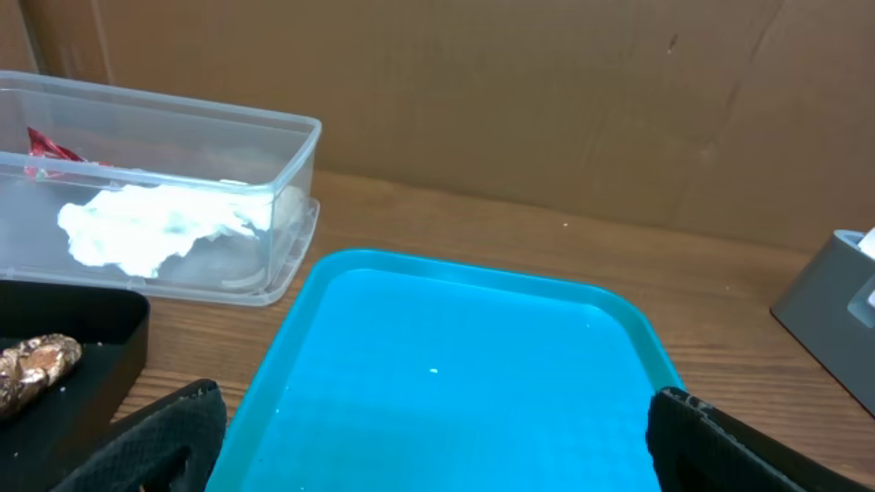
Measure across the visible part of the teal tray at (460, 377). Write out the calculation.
True size ≈ 30.3 cm
Opposite edges: (259, 371), (674, 371)
Size in pixels = 674 - 259 = 415 px
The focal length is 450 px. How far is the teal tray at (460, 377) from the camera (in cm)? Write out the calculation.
Distance = focal length * true size / size in pixels = 450 * 30.3 / 415 = 32.9 cm
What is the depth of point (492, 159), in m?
0.59
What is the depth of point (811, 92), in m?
0.53
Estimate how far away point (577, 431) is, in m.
0.30
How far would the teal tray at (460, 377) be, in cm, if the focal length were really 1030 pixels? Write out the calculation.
Distance = focal length * true size / size in pixels = 1030 * 30.3 / 415 = 75.2 cm
